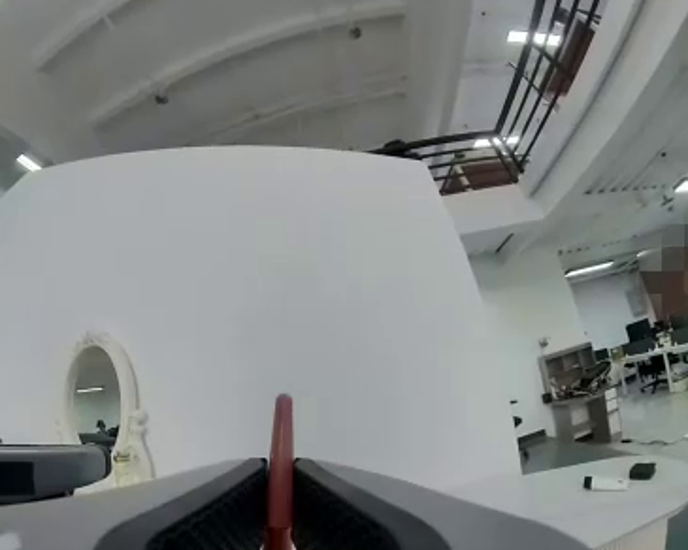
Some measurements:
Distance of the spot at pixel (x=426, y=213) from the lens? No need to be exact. about 1.2 m
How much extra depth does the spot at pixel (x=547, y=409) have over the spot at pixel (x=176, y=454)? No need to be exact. about 2.4 m
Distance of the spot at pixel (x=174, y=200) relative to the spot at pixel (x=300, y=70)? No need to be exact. about 4.5 m
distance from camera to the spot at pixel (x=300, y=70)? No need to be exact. about 4.5 m
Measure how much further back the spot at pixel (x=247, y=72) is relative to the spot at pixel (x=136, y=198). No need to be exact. about 2.9 m
